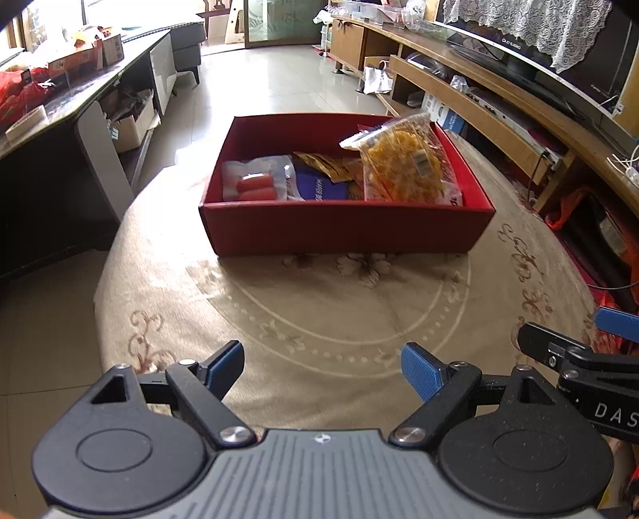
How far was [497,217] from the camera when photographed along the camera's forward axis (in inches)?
13.71

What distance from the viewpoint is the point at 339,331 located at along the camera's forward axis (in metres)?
0.252

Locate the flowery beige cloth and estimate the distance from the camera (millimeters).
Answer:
(320,315), 260 millimeters

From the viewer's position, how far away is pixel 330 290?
275mm

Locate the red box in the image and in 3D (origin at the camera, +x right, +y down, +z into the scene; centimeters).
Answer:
[348, 228], at (2.3, -4.4, 26.4)

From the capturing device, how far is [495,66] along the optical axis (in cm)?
58.1

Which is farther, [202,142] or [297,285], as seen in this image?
[202,142]

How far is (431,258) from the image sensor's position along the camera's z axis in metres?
0.303

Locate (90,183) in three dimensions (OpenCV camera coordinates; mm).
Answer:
(-383, -154, 364)

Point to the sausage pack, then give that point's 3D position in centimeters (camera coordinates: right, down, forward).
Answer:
(254,186), at (-6.7, -9.0, 28.1)

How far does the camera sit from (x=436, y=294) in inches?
10.98

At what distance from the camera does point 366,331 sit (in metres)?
0.253

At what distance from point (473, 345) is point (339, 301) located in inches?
5.31

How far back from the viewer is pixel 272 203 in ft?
0.775

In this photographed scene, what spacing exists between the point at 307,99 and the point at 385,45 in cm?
45.9

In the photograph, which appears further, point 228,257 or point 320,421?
point 228,257

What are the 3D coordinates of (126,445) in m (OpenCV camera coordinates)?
(-0.043, 0.037, 0.047)

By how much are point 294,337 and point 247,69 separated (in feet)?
6.123

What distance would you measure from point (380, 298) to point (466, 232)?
0.114 meters

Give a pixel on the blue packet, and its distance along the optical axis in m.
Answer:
(320, 188), 0.321 m

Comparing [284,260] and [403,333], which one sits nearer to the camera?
[403,333]
